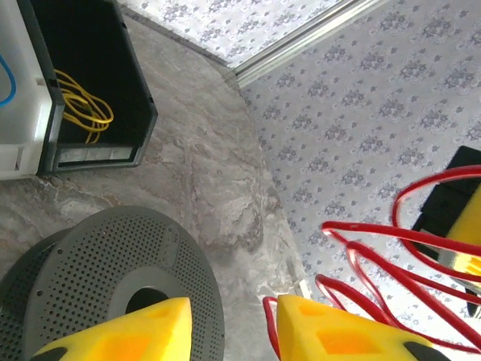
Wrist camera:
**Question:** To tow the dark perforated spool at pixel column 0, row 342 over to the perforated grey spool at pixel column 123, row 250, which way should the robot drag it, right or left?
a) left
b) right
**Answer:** b

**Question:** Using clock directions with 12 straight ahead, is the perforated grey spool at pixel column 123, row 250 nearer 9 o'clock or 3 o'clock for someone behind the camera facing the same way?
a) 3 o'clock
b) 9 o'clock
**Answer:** b

